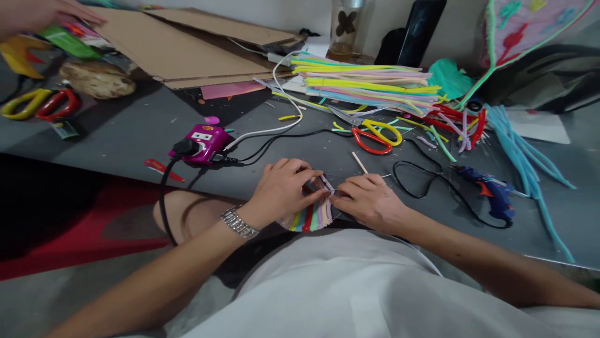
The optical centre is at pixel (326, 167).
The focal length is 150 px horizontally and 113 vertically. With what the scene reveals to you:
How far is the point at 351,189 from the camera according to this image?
233 mm

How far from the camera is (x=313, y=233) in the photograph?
0.979 feet

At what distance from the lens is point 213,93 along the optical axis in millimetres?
368

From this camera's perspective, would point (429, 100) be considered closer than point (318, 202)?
No

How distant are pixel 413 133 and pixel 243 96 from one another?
430mm

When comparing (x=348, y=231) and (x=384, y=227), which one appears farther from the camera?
(x=348, y=231)

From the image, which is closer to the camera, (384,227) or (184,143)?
(384,227)

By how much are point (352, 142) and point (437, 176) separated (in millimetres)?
203

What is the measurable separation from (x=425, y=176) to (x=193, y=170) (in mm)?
459

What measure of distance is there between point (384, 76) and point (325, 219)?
1.456 ft

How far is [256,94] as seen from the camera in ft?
1.257

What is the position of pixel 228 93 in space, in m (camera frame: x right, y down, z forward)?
(-0.238, -0.241, 0.372)

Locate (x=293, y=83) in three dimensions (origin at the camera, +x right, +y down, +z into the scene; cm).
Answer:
(-8.4, -28.6, 38.9)

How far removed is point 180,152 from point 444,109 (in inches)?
23.11

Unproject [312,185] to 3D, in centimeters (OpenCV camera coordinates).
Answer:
(-2.6, 4.3, 28.9)

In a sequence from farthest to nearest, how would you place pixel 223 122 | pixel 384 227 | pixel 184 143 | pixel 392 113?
1. pixel 392 113
2. pixel 223 122
3. pixel 184 143
4. pixel 384 227

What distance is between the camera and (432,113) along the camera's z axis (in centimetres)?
38.6

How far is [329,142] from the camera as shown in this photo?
33.6 cm

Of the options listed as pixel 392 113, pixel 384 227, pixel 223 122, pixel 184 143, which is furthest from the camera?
pixel 392 113

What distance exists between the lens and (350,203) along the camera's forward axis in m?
0.222

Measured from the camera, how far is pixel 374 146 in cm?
33.5

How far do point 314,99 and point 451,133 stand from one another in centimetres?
36.3

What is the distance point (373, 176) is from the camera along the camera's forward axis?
0.793 ft
